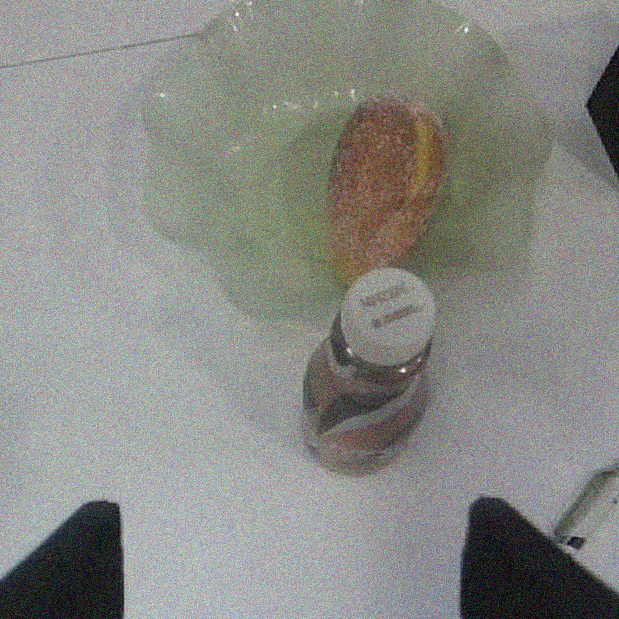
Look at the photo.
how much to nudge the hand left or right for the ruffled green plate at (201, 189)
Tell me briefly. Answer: 48 millimeters to the left.
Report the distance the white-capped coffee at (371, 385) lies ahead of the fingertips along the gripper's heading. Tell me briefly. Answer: Looks like 164 millimeters.
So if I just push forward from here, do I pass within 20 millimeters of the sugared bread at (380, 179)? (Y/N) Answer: N
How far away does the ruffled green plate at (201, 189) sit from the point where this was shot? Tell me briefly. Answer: I'd estimate 437 millimeters.
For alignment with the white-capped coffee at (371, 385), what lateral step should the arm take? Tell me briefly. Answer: Looks like 31 millimeters to the right.
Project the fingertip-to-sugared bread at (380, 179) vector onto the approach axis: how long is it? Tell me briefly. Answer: Roughly 300 millimeters.
